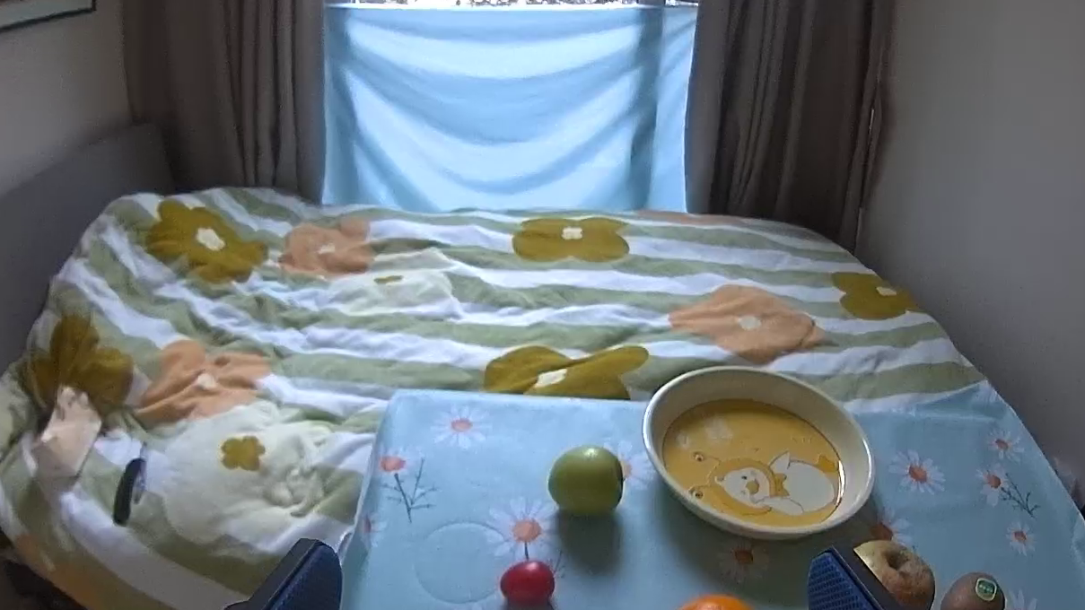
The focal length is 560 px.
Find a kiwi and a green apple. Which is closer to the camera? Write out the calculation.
Kiwi: pixel (972, 605), depth ≈ 29.7 cm
Green apple: pixel (588, 475), depth ≈ 38.6 cm
Comparison: 29.7 < 38.6
Answer: kiwi
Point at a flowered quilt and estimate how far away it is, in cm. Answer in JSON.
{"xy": [239, 334], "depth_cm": 91.6}
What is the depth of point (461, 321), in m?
0.989
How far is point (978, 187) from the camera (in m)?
0.969
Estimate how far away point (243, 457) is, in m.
0.654
